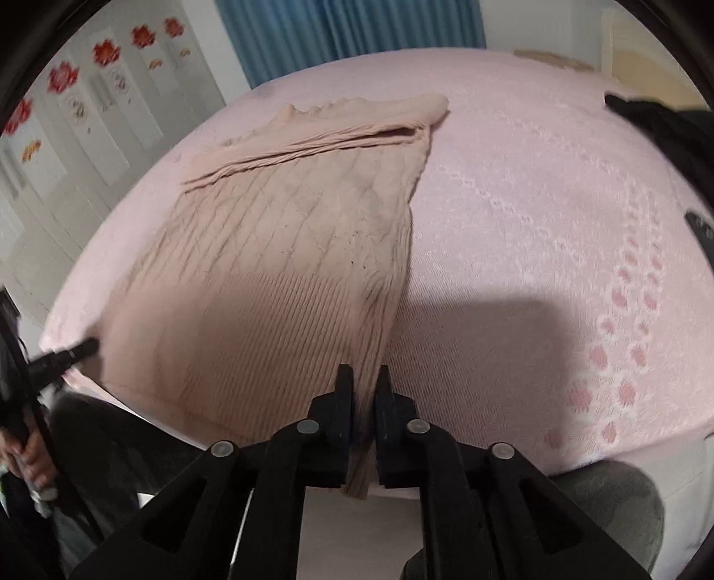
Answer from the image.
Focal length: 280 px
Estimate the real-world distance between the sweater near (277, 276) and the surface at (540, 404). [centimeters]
I'd say 17.2 cm.
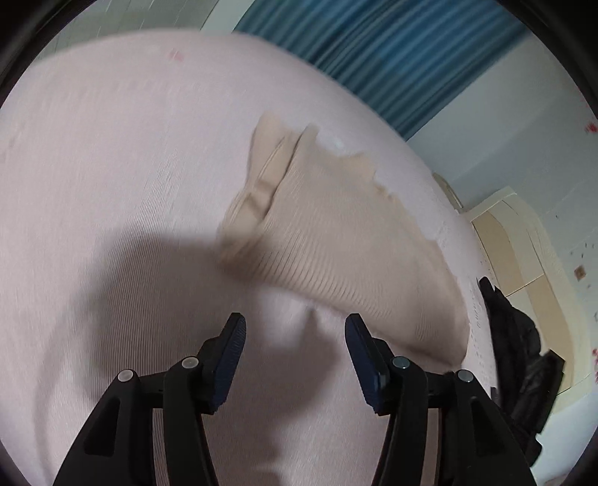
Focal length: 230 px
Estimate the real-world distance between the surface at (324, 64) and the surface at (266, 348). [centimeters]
I'd say 206.5 cm.
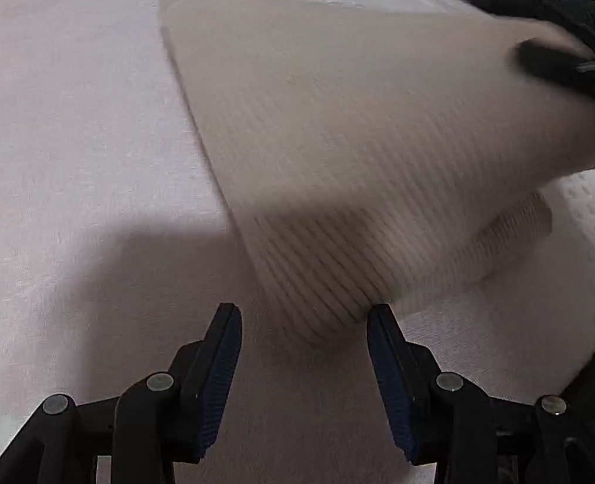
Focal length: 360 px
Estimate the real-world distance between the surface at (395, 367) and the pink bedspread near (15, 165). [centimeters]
I'd say 21.9 cm.
